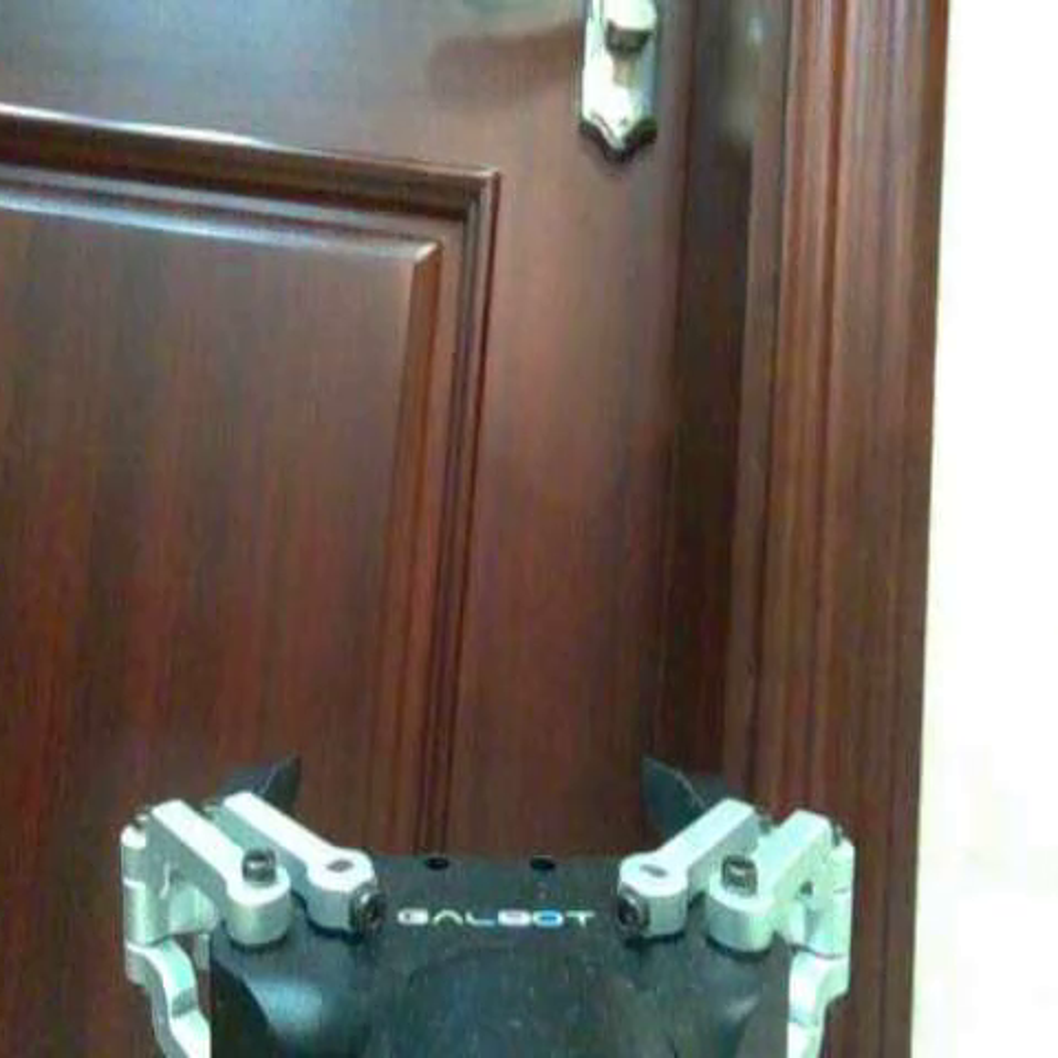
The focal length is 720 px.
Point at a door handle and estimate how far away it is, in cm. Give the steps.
Pixel: (611, 115)
Edges: (583, 77), (656, 80)
Size in pixels = √((656 - 583)² + (80 - 77)²) = 73 px
Physical size ≈ 4.1 cm
Distance = focal length × physical size / size in pixels = 720 × 4.1 / 73 = 40.4 cm
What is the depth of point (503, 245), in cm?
40.9
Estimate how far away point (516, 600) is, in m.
0.396
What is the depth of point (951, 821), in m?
0.301
